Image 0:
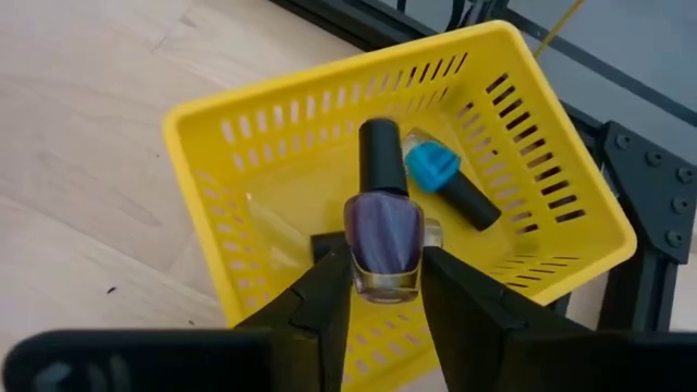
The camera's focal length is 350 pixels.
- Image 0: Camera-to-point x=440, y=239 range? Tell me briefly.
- Somewhere near 16.8 centimetres.
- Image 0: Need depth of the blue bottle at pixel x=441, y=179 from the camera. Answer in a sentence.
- The depth is 17.4 centimetres.
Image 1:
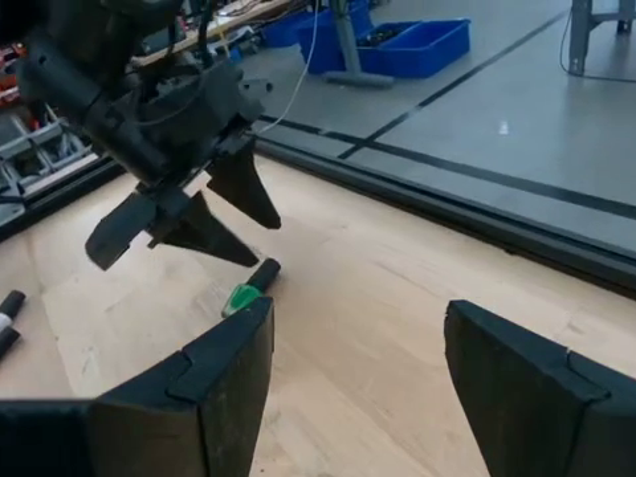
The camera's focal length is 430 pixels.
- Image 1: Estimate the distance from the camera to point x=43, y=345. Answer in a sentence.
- It's about 38.4 centimetres away.
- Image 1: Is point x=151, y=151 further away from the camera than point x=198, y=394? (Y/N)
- Y.
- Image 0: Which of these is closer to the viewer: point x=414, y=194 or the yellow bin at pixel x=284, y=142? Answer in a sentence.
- Pretty sure it's the yellow bin at pixel x=284, y=142.
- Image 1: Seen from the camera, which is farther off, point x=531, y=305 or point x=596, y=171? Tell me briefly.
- Farther: point x=596, y=171
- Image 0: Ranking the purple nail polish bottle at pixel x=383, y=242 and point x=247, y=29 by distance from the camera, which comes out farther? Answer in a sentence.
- Point x=247, y=29 sits farther back.
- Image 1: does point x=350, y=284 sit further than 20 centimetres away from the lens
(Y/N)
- Y.
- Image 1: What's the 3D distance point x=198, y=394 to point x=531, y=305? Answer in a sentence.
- They're about 26.3 centimetres apart.
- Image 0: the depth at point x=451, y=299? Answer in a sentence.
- That's 7.9 centimetres.
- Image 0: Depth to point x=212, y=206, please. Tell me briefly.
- Somewhere near 12.5 centimetres.
